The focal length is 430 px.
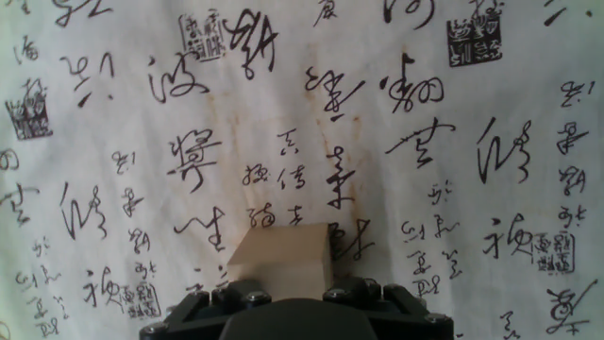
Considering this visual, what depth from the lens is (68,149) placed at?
1.017 ft

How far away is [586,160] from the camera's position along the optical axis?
0.28 meters

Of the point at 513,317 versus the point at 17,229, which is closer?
the point at 513,317

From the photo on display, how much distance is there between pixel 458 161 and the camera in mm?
285

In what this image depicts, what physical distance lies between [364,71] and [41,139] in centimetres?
23.5

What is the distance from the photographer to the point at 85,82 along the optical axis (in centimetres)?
29.4

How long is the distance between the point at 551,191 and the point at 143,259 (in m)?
0.29

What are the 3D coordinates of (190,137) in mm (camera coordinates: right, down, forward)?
(-81, -20, 300)

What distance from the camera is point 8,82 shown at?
30.2 centimetres

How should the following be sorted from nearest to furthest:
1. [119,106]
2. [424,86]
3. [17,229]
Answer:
[424,86]
[119,106]
[17,229]

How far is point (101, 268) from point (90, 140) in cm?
10.1

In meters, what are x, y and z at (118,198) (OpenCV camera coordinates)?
(-0.138, 0.024, 0.316)

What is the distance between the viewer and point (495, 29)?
10.35 inches

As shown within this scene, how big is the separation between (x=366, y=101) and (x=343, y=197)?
0.07 meters

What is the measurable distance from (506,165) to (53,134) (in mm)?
316

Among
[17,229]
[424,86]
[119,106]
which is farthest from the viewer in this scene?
[17,229]

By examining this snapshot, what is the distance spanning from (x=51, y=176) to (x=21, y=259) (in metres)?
0.08

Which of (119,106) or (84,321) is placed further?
(84,321)

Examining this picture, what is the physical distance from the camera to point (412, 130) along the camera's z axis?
28.2 cm

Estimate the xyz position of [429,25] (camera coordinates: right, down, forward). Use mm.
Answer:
(78, -88, 267)

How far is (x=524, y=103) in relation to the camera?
27.1 centimetres

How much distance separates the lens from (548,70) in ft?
0.87
